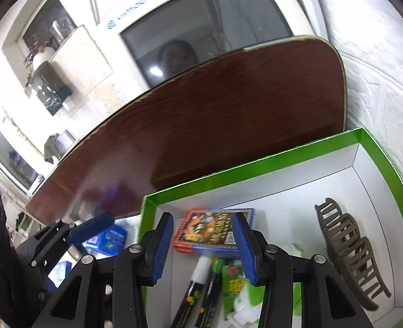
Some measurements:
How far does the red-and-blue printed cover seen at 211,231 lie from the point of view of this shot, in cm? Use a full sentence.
Seen from the camera, the red-and-blue printed cover seen at 211,231 lies at a depth of 17.4 cm.
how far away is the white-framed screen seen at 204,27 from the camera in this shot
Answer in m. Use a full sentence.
In camera coordinates, the white-framed screen seen at 204,27 has a depth of 0.122 m.
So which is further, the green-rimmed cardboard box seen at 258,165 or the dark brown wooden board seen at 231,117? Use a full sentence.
For the green-rimmed cardboard box seen at 258,165 versus the dark brown wooden board seen at 231,117, the deeper object is the green-rimmed cardboard box.
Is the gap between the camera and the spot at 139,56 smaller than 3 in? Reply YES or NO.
NO
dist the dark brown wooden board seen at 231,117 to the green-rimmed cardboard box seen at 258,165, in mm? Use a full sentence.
The 3D distance between the dark brown wooden board seen at 231,117 and the green-rimmed cardboard box seen at 258,165 comes to 56 mm.
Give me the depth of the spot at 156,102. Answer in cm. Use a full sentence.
The spot at 156,102 lies at roughly 12.9 cm from the camera.
